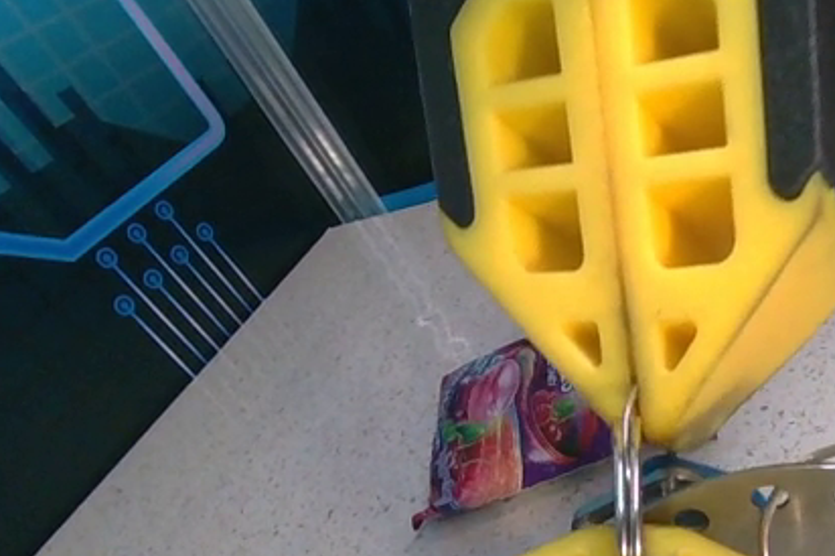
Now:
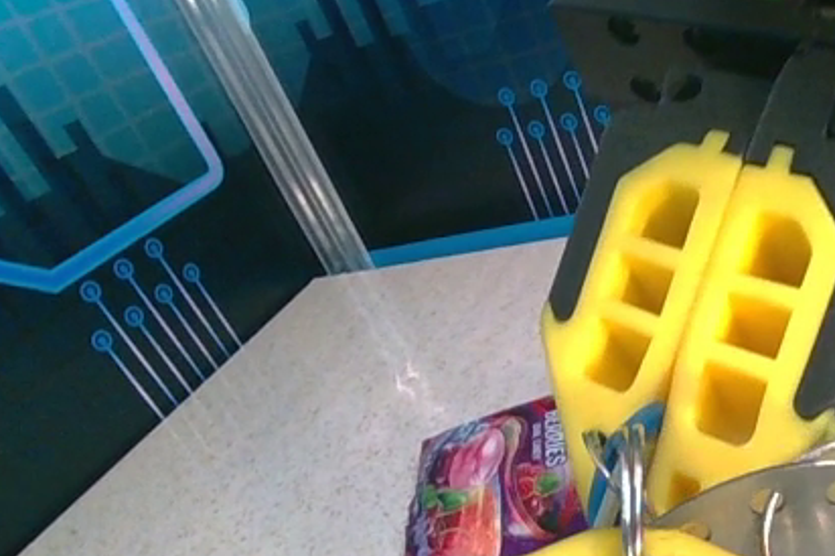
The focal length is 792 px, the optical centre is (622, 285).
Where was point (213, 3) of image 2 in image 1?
out of view
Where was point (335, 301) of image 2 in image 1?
[351, 249]
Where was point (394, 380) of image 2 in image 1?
[413, 320]
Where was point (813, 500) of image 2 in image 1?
moved
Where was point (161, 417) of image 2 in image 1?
[191, 375]
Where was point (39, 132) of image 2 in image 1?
[34, 102]
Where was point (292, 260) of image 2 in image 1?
[305, 212]
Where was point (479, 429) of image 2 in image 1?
[494, 360]
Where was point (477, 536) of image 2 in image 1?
[498, 466]
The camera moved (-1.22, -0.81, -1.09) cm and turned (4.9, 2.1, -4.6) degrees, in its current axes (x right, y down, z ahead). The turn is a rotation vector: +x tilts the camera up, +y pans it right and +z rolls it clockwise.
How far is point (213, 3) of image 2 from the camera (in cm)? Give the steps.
Match in image 1: out of view, so can't triangulate
Depth ≈ 78.0 cm
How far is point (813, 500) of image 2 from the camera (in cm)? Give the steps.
Match in image 1: it moved, so can't triangulate
Depth ≈ 9.9 cm
